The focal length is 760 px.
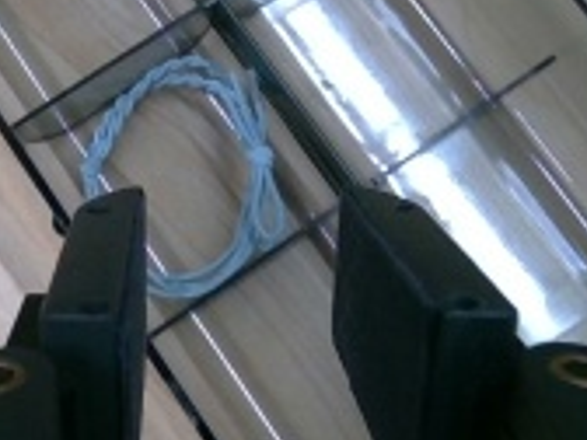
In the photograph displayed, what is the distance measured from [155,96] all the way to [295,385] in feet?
0.279

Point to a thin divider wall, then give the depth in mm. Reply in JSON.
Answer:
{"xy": [165, 47], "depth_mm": 188}

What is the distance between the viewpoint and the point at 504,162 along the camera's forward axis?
0.707ft

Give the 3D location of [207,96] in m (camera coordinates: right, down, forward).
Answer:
(-0.023, -0.034, 0.204)

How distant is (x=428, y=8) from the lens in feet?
0.716

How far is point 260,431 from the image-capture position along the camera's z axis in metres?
0.195

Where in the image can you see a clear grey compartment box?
[414, 106]

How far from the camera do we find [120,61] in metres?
0.176

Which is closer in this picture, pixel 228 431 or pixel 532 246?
pixel 228 431

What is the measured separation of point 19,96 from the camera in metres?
0.195

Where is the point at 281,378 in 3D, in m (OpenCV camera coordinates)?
(-0.004, 0.041, 0.198)

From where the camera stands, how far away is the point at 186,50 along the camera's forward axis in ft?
0.655

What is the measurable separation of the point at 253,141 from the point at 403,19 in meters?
0.056

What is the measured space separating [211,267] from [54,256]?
4.1cm

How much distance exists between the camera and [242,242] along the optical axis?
0.649 ft

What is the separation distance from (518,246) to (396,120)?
46 millimetres

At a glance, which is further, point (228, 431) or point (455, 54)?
point (455, 54)

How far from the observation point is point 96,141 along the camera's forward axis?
193mm
